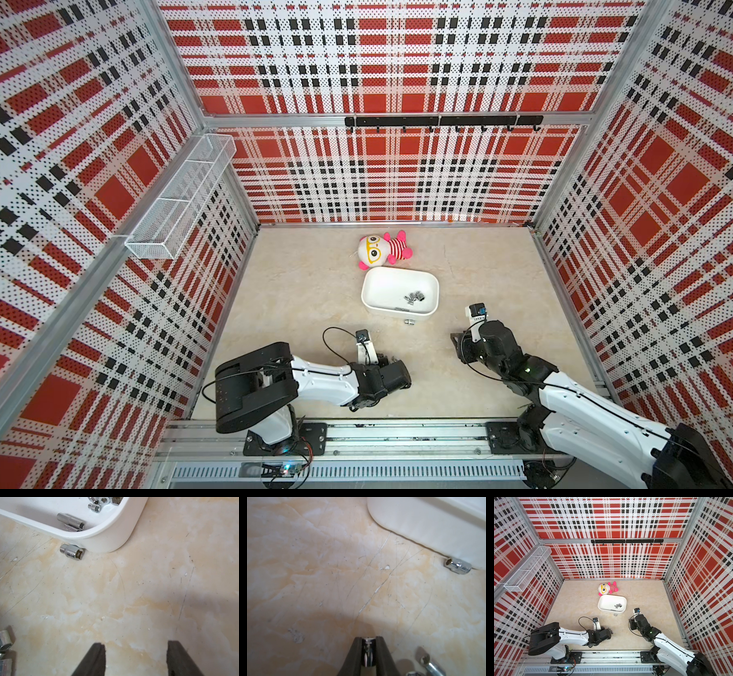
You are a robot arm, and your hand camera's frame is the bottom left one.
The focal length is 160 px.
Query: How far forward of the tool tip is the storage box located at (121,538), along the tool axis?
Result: Something like 12.1 centimetres.
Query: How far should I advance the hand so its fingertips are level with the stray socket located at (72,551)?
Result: 13.5 centimetres more.
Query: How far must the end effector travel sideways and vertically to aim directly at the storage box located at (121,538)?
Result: Shift 1.5 centimetres to the left and 2.7 centimetres up.
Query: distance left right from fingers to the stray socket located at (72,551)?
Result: Probably 8.2 centimetres to the left.
